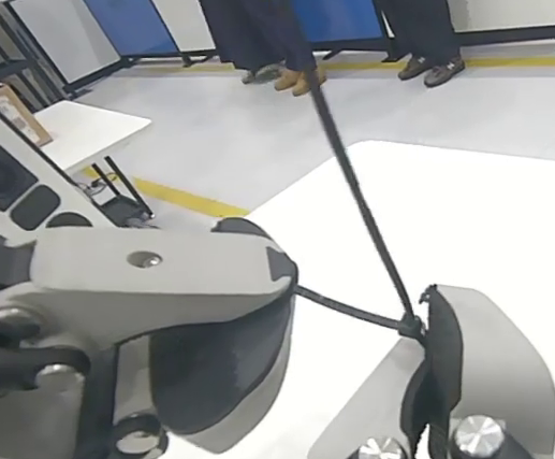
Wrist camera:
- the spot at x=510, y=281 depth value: 34.3 cm
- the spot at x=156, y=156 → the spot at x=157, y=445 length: 328.1 cm
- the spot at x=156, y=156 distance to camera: 331.9 cm
